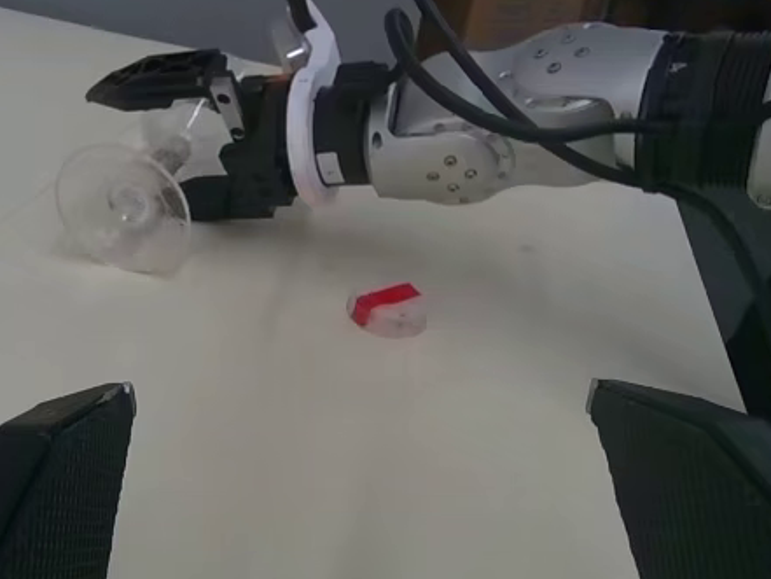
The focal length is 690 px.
Width of the red-and-white cap near (385, 308) please. Report lengths in millimeters.
To fit around the red-and-white cap near (385, 308), the fingers should spread 25 millimetres.

How far is the red-and-white cap near (385, 308) from where the picture was taken? Report lengths in millimeters.
The scene depth at the red-and-white cap near (385, 308) is 325 millimetres.

